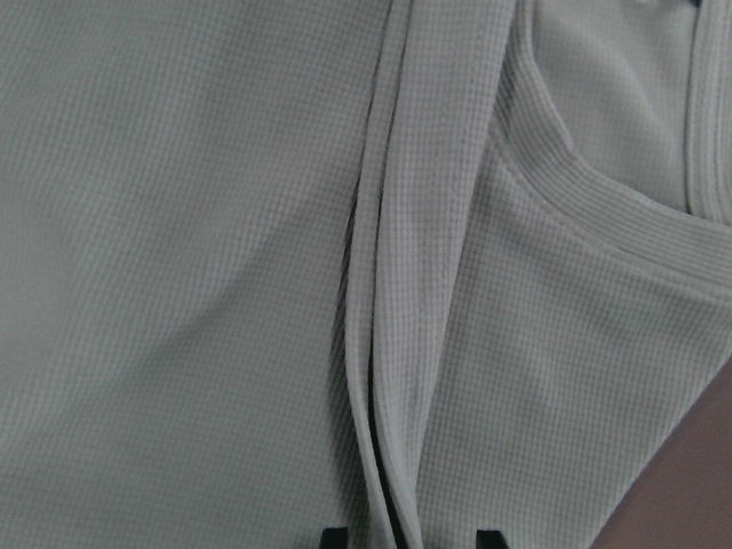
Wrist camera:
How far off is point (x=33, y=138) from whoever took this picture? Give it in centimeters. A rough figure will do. The depth is 16 centimeters.
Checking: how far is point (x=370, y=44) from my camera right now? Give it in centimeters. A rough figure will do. Its depth is about 16 centimeters.
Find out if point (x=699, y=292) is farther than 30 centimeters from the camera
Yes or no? no
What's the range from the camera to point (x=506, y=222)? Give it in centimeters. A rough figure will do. Depth: 17 centimeters.
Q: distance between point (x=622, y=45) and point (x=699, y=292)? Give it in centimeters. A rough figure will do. Just about 8 centimeters.
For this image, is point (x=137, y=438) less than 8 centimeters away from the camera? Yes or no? no
